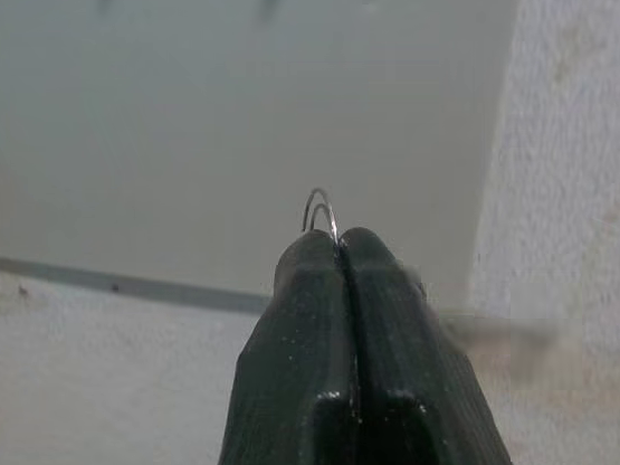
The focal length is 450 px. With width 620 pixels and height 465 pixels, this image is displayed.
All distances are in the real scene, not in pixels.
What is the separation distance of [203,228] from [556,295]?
0.132 m

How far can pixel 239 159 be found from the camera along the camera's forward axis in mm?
165

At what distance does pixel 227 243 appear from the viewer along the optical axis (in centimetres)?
17.9

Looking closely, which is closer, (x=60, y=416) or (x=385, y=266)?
(x=385, y=266)

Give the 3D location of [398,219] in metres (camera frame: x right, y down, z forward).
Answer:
(0.031, -0.005, 0.163)

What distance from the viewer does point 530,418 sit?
0.593 feet

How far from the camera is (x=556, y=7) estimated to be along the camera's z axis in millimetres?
135

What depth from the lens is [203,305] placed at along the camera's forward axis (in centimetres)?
19.2

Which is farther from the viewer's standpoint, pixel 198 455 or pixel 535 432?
pixel 198 455

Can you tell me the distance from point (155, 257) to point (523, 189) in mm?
143

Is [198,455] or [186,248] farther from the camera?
[198,455]

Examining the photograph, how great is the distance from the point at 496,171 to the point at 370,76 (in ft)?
0.173

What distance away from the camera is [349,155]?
158 mm

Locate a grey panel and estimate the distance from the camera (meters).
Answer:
[217,106], 0.161 meters

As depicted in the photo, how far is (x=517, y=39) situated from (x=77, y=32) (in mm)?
151

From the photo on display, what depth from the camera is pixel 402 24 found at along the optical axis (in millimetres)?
142

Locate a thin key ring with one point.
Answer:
(322, 208)

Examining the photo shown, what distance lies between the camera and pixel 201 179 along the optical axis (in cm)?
17.1

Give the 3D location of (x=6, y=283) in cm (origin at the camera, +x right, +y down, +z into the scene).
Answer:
(-14.5, 2.4, 21.1)
